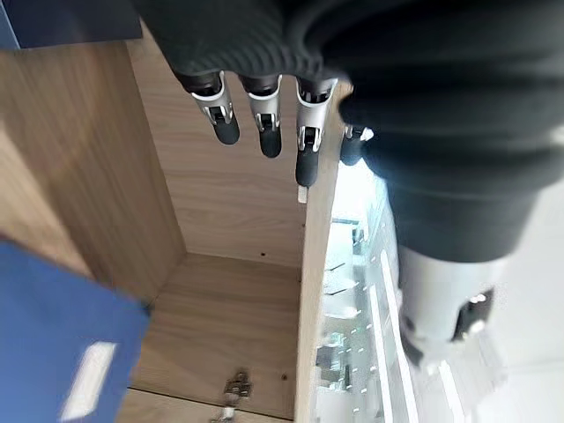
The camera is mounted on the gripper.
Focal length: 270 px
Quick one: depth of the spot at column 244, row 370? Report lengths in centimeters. approx. 50.2 centimeters
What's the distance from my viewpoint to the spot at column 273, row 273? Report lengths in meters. approx. 0.660 meters
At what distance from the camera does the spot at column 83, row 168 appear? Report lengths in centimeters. approx. 40.9 centimeters
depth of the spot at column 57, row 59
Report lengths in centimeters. approx. 35.2 centimeters
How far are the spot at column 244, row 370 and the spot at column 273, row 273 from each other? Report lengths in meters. approx. 0.222 meters
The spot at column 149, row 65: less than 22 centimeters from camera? no
